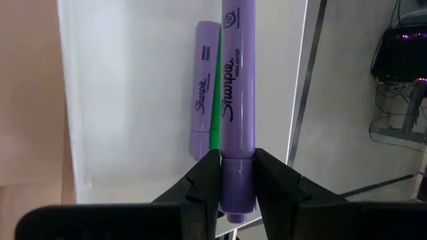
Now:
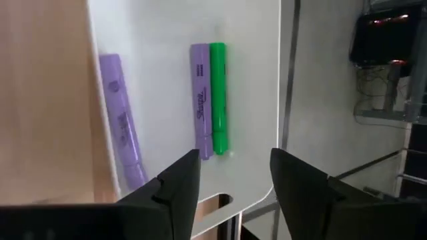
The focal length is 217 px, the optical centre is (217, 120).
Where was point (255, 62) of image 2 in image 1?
[271, 48]
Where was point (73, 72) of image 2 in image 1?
[46, 34]
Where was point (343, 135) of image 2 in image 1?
[356, 151]
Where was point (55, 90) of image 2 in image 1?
[21, 53]
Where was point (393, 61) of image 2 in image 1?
[419, 79]
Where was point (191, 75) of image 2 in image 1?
[195, 57]
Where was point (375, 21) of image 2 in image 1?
[403, 36]
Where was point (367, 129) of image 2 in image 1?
[381, 147]
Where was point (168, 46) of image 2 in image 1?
[169, 20]
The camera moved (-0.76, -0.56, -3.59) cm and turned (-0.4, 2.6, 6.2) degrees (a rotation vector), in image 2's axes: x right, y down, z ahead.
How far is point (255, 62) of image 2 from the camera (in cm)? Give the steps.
In image 1: (271, 48)
Lens distortion: small
With the camera's turn undone = (271, 48) rotated by (0.4, -2.6, -6.2) degrees = (253, 42)
Disparity in y = 42 - 62 = -20 px
Pixels from centre = 42 - 120 = -78 px
Depth = (focal length · move down - pixels from centre · move ahead) / disparity = (217 · (-0.56) - (-78) · (-3.59)) / (-20) = (-121.52 - 280.02) / (-20) = -401.54 / (-20) = 20.1 cm
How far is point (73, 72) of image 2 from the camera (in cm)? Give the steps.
In image 1: (46, 34)
Lens distortion: small
With the camera's turn undone = (46, 34) rotated by (0.4, -2.6, -6.2) degrees = (20, 49)
Disparity in x = 20 - 73 = -53 px
Pixels from centre = 20 - 217 = -197 px
Depth = (focal length · move right - pixels from centre · move ahead) / disparity = (217 · (-0.76) - (-197) · (-3.59)) / (-53) = (-164.92 - 707.23) / (-53) = -872.15 / (-53) = 16.5 cm
